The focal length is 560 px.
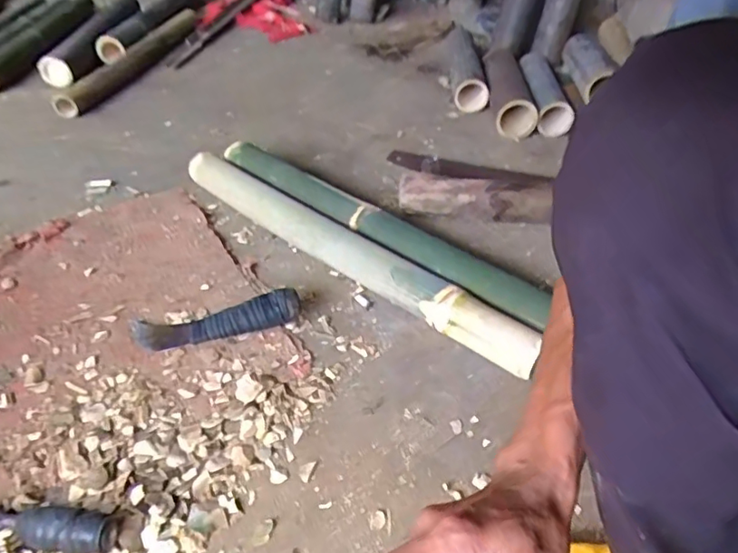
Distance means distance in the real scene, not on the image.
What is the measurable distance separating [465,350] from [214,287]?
341 millimetres

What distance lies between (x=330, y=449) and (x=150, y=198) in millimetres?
557

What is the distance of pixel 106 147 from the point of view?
41.70 inches

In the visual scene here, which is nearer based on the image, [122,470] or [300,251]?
[122,470]

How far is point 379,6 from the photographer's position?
1426 millimetres

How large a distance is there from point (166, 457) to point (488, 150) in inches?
29.61

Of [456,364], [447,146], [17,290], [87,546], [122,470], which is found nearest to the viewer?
[87,546]

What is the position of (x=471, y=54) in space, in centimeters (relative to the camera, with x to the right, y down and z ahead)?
(21.5, -46.3, 117.6)

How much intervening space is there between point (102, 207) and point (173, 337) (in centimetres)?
36.0

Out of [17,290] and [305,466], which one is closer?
[305,466]

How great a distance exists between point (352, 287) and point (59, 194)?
55.7 centimetres

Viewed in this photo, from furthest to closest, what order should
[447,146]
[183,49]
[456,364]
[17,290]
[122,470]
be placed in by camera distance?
[183,49]
[447,146]
[17,290]
[456,364]
[122,470]

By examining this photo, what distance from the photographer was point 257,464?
22.22 inches

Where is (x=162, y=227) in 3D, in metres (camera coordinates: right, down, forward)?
(-0.314, -0.074, 0.858)

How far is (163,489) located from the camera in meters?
0.535

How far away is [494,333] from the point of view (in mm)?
638

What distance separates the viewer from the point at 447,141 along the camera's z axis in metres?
1.051

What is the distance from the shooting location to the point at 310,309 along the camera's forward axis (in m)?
0.731

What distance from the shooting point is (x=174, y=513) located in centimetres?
51.7

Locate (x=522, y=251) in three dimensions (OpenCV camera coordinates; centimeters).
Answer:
(22.4, -3.6, 81.9)

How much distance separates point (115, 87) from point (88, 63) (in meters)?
0.263

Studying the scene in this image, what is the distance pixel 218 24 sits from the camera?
4.869 feet

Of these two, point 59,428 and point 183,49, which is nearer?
point 59,428
